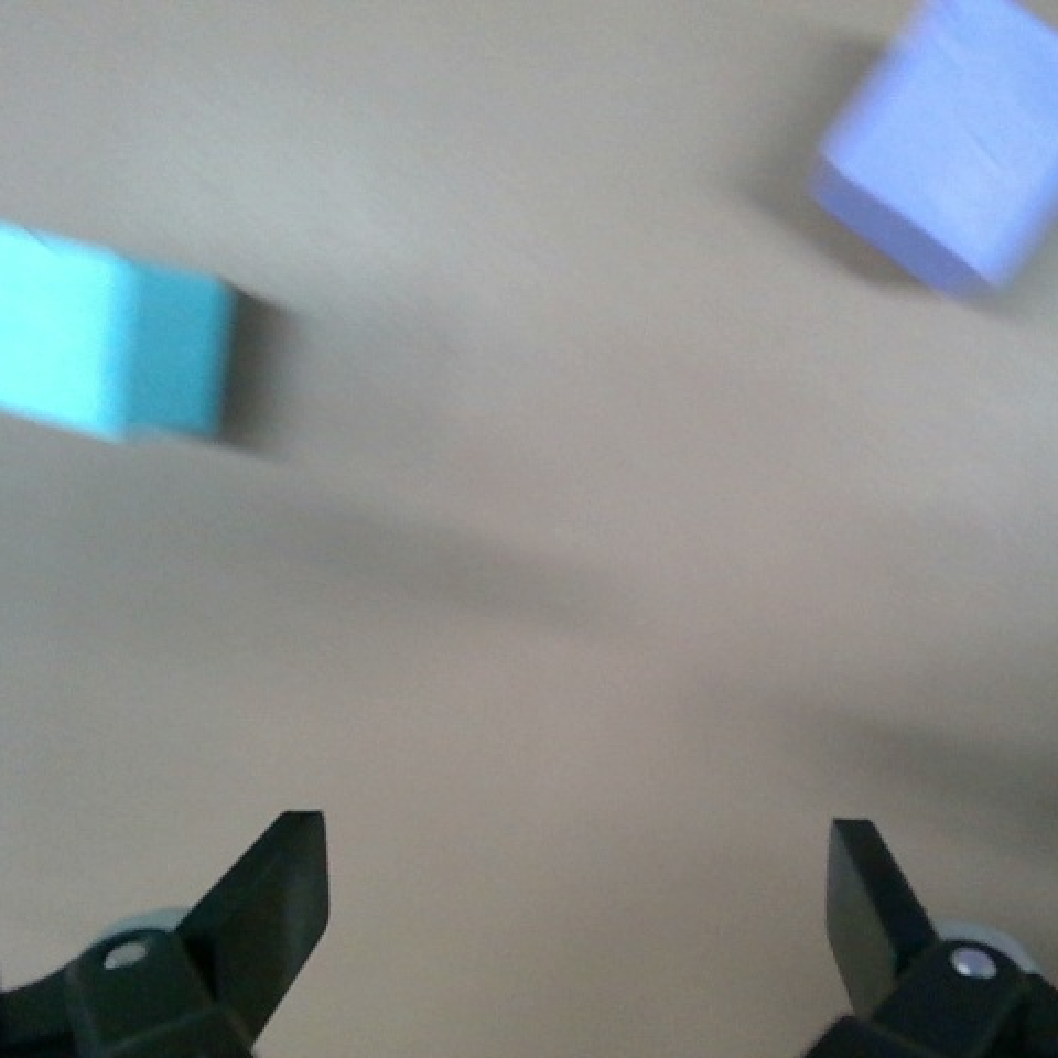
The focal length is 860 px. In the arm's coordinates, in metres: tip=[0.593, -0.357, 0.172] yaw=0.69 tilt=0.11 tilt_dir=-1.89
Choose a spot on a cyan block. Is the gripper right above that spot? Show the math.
Cyan block: pixel (60, 331)
Going straight down, the gripper lands at: (650, 629)
Gap right in the picture ~ -0.187 m
Gap up in the picture ~ 0.116 m
Picture right, in the arm's axes = (cos(yaw), sin(yaw)) = (cos(0.69), sin(0.69)) = (0.771, 0.637)
Picture up, in the arm's axes = (-sin(yaw), cos(yaw)) = (-0.637, 0.771)
Move = gap right * picture right + gap up * picture up = -0.187 * (0.771, 0.637) + 0.116 * (-0.637, 0.771) = (-0.218, -0.030) m
New position = tip + move = (0.593, -0.357) + (-0.218, -0.030) = (0.375, -0.387) m
Distance to move = sqrt((-0.218)**2 + (-0.030)**2) = 0.220 m
Lined up (within 0.02 m)? 0.220 >= 0.02, so no
